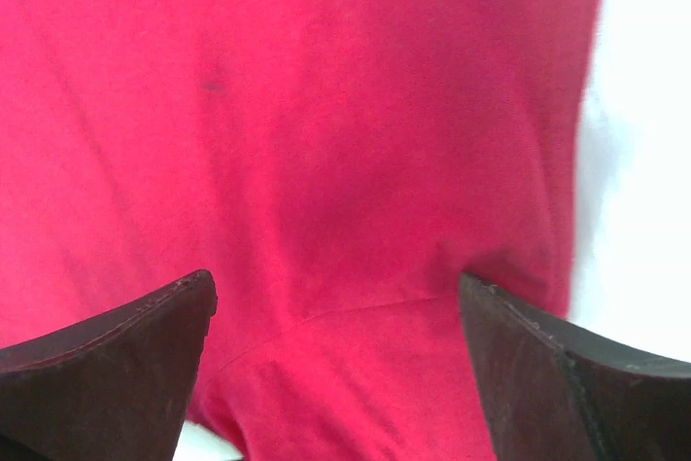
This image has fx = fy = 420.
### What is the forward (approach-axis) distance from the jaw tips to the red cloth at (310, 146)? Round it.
4 cm

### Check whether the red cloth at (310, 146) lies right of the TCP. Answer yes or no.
no

